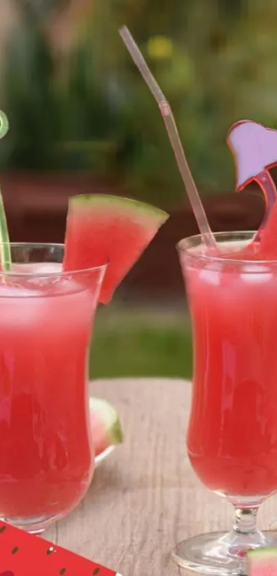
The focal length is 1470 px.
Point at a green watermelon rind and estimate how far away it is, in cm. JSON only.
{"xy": [119, 204], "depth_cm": 83.0}
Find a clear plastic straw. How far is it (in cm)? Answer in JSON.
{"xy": [173, 137], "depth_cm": 85.7}
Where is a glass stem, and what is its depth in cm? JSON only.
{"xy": [245, 529], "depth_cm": 87.5}
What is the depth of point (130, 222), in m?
0.834
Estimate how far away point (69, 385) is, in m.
0.823
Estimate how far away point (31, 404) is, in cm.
80.9
